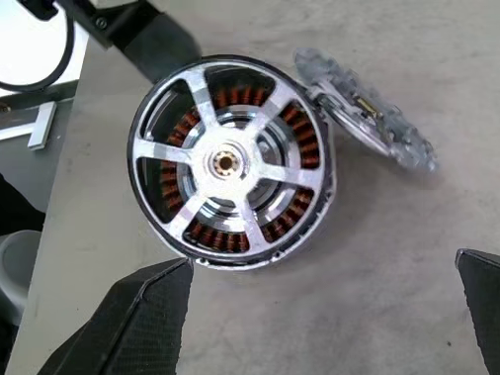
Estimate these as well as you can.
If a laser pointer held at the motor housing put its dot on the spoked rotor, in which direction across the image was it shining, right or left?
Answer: left
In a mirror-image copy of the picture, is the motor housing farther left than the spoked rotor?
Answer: yes
